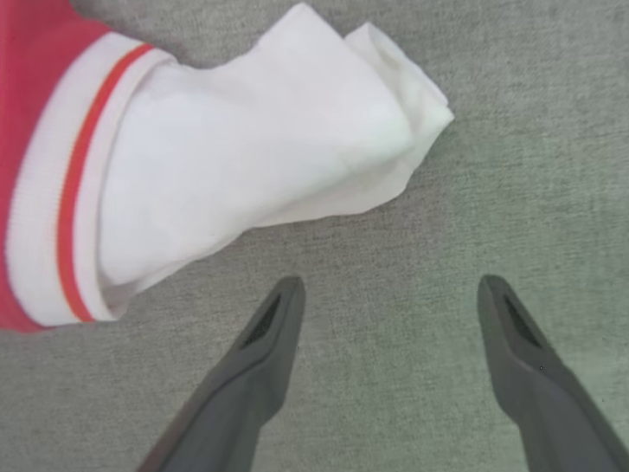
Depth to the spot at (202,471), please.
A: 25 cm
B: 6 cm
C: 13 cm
B
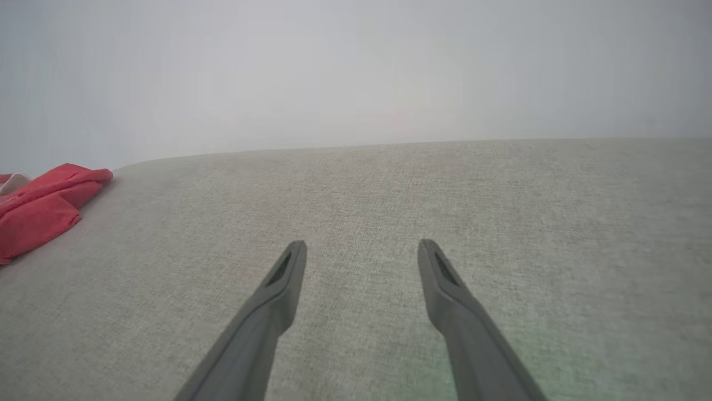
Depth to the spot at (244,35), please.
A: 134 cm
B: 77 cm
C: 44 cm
C
